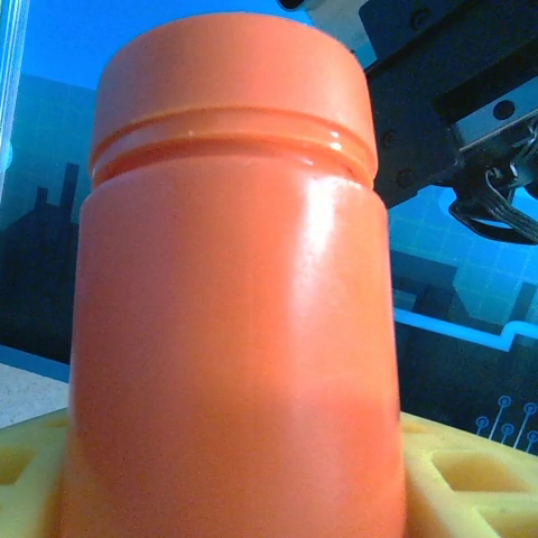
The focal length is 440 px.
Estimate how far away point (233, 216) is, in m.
0.05
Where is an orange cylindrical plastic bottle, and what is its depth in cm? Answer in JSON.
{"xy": [235, 402], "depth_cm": 4.9}
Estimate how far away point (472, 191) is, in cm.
18.0
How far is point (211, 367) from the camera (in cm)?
5.0
